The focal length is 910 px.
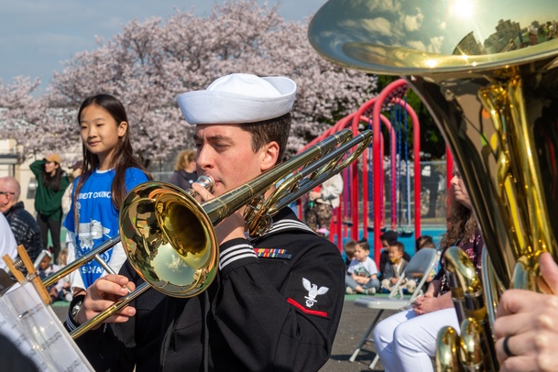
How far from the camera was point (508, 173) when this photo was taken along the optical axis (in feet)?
4.89

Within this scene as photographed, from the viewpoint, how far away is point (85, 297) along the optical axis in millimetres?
2536

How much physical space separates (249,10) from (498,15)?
1067 inches

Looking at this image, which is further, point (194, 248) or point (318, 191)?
point (318, 191)

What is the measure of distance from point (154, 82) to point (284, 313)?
83.3ft

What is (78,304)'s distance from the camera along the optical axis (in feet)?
8.99

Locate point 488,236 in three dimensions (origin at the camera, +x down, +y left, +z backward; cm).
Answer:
(8, -34, -153)

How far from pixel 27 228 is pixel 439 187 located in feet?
38.6

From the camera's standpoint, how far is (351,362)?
7.37 metres

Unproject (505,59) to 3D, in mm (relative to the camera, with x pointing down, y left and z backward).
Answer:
(-203, -361, -1487)

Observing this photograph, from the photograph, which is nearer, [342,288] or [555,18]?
[555,18]

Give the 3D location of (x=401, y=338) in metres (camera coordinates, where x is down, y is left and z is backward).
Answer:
(0.79, -0.63, -4.78)

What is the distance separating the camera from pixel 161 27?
27318mm

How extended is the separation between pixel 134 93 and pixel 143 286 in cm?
2469

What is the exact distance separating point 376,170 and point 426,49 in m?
10.3

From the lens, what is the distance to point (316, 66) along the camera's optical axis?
2849cm

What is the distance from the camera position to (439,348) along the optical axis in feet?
4.94

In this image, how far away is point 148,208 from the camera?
2326 millimetres

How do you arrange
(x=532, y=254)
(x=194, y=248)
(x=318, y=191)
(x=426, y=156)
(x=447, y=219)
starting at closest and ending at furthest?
(x=532, y=254) < (x=194, y=248) < (x=447, y=219) < (x=318, y=191) < (x=426, y=156)

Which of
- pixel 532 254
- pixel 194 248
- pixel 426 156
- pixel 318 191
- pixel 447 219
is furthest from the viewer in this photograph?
pixel 426 156

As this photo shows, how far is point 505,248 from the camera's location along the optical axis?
1506 millimetres

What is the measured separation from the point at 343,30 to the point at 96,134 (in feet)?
11.0

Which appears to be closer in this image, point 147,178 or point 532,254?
point 532,254
